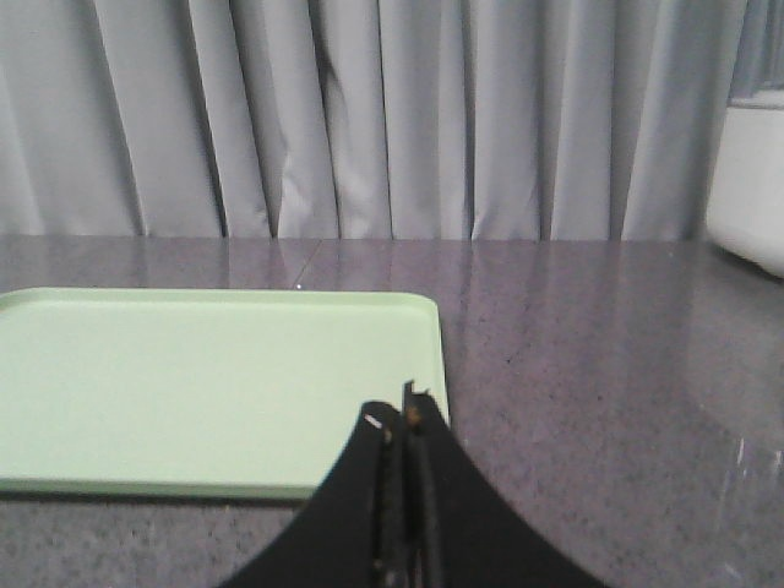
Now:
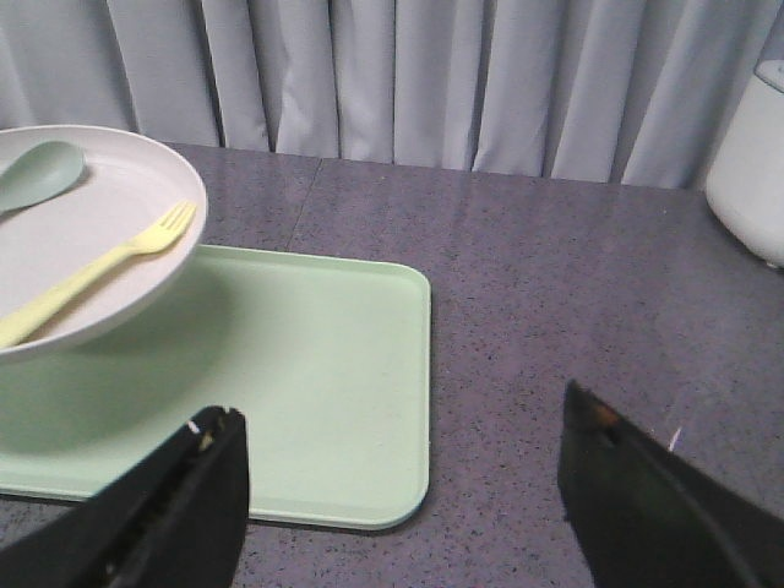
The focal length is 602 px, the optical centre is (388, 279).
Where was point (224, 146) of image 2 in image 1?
[227, 235]
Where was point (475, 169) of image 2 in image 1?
[475, 237]
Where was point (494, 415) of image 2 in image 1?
[521, 403]
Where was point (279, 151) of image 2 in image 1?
[280, 236]
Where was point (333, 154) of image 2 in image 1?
[333, 235]
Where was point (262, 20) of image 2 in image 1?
[262, 114]
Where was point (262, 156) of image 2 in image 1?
[264, 241]
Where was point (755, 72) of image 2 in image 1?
[729, 105]
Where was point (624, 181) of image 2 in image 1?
[624, 238]
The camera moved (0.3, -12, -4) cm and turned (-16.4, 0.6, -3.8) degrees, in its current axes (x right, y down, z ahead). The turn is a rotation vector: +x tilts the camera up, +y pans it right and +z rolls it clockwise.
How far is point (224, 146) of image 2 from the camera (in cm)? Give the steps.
Same point in image 1: (227, 235)
Lens distortion: small
With the camera's turn undone = (227, 235) rotated by (16.4, -0.6, 3.8) degrees = (218, 41)
Parallax in y = 41 − 146 = -105 px
Pixels from centre = 41 − 279 = -238 px
Depth = (focal length × move down − pixels from centre × move ahead) / parallax = (602 × (-12) − (-238) × (-4)) / (-105) = (-7224 − 952) / (-105) = -8176 / (-105) = 77.9 cm
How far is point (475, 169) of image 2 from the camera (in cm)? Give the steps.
Same point in image 1: (475, 237)
Lens distortion: small
With the camera's turn undone = (475, 237) rotated by (16.4, -0.6, 3.8) degrees = (483, 62)
Parallax in y = 62 − 169 = -107 px
Pixels from centre = 62 − 279 = -217 px
Depth = (focal length × move down − pixels from centre × move ahead) / parallax = (602 × (-12) − (-217) × (-4)) / (-107) = (-7224 − 868) / (-107) = -8092 / (-107) = 75.6 cm
